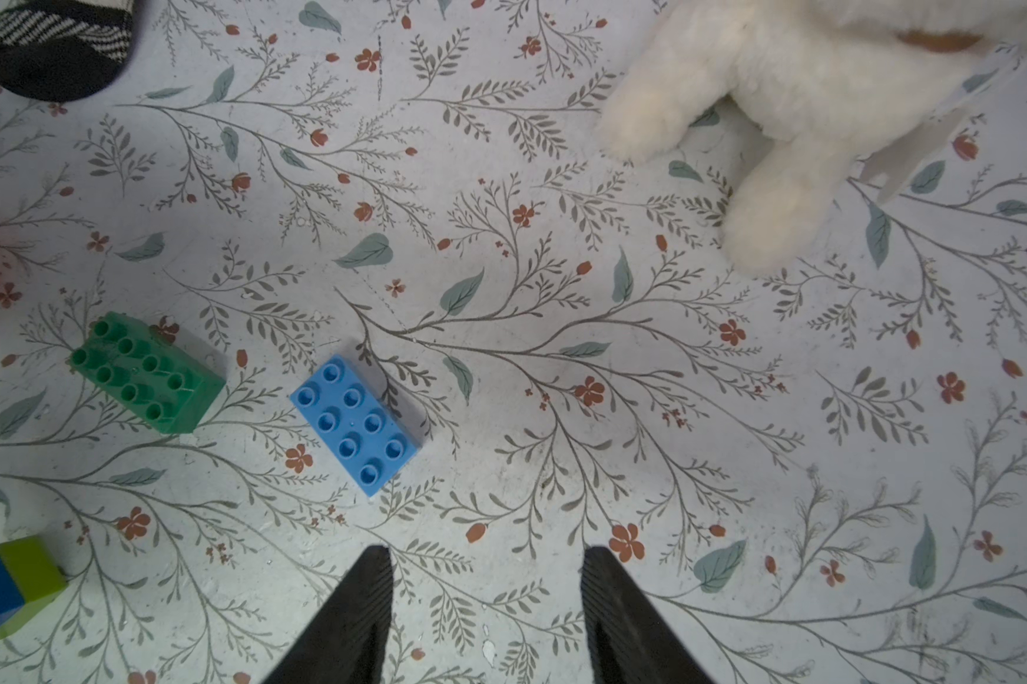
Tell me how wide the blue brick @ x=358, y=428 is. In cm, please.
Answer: 3.3 cm
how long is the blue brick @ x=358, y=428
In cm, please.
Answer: 6.4 cm
